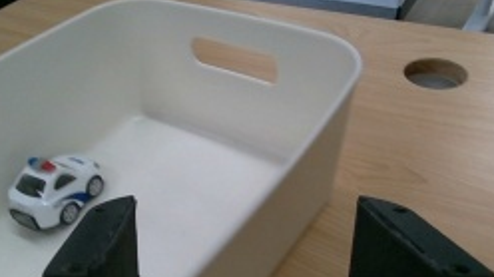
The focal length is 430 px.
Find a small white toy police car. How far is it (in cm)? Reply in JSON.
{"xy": [58, 182], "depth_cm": 27.6}
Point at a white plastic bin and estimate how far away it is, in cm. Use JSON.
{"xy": [214, 140], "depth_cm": 33.2}
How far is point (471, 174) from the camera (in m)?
0.282
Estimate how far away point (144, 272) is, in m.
0.257
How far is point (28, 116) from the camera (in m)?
0.293
